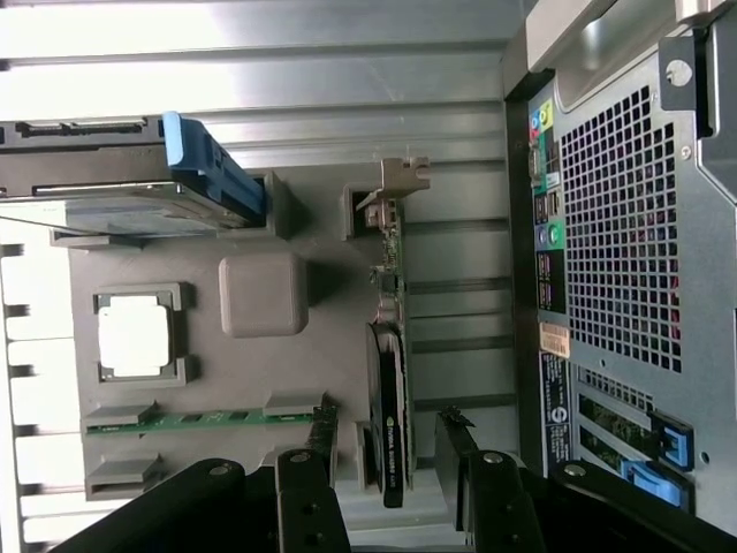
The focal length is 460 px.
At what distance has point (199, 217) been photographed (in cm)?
21.0

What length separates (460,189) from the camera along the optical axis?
0.30m

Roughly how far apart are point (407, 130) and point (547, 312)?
14.8 cm

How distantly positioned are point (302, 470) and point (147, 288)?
22.4 cm

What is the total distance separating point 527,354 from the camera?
29.0cm

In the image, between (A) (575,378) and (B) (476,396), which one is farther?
(B) (476,396)

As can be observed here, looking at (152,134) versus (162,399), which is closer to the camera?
(152,134)

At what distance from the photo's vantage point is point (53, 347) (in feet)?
0.98

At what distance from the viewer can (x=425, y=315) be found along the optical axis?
306 millimetres

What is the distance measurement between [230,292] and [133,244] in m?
0.16

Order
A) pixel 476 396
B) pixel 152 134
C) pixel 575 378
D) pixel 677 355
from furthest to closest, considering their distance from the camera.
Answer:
pixel 476 396, pixel 575 378, pixel 677 355, pixel 152 134

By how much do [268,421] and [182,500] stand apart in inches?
7.65

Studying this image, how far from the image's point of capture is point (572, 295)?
24.2 cm

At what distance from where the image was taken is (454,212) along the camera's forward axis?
0.997ft

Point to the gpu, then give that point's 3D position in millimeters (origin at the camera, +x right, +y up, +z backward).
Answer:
(392, 399), at (12, -58, -223)

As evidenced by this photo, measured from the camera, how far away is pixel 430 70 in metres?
0.30

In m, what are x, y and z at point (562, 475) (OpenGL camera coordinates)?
(0.042, -0.042, -0.098)

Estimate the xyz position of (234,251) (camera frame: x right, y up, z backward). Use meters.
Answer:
(-0.086, 0.019, -0.293)
